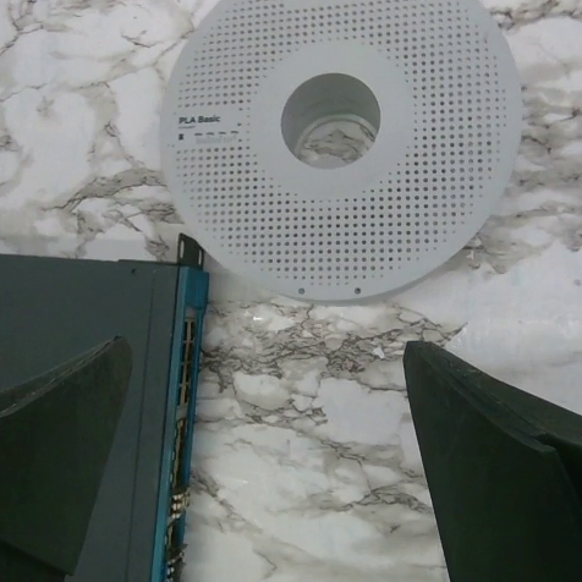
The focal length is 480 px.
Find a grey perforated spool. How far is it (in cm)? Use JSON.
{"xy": [418, 69], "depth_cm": 25.6}
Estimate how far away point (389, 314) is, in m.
0.316
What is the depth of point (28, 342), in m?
0.311
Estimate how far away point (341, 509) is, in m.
0.312
